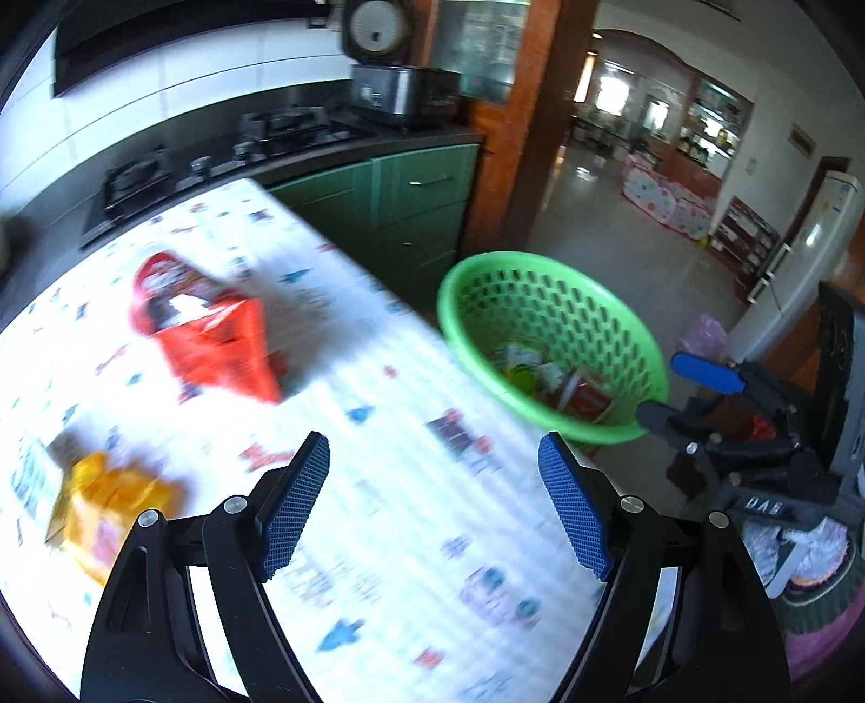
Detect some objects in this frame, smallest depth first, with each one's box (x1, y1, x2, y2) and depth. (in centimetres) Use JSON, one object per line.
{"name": "red snack package", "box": [130, 252, 282, 403], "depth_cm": 17.0}
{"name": "red snack bag", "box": [557, 370, 612, 422], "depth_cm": 36.9}
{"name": "green plastic basket", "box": [437, 251, 669, 445], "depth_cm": 43.5}
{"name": "black toaster", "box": [350, 65, 461, 129], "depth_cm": 69.6}
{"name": "green cabinet", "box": [271, 144, 478, 311], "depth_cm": 90.6}

